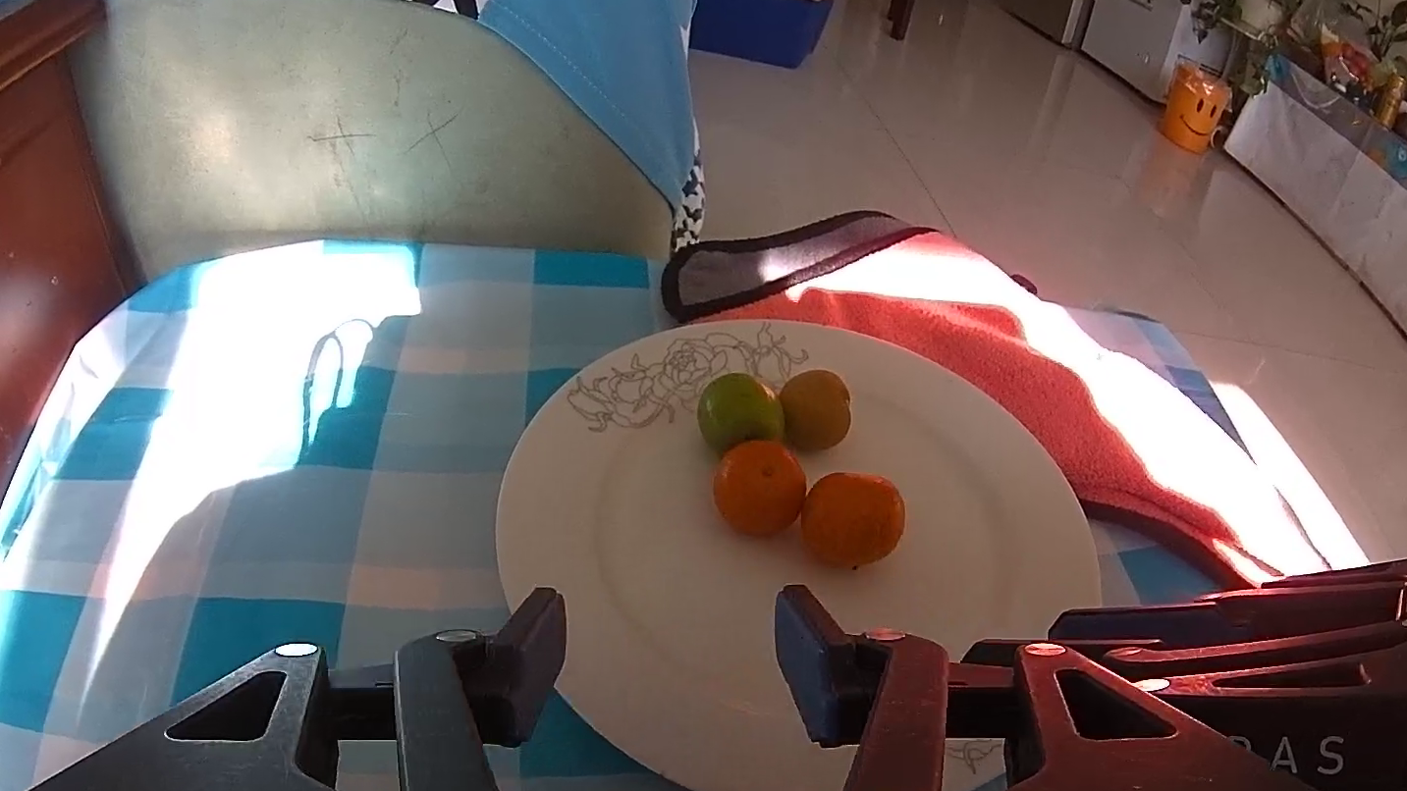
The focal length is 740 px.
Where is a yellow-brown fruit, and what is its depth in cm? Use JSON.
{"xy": [815, 404], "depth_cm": 25.7}
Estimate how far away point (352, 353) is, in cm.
29.6
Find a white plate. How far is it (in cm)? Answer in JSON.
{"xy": [966, 495], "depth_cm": 25.6}
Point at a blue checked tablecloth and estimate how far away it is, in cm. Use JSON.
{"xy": [211, 535], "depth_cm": 22.3}
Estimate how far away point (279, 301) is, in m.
0.314
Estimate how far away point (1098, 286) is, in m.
1.079
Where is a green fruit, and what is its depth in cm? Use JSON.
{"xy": [737, 410], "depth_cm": 24.8}
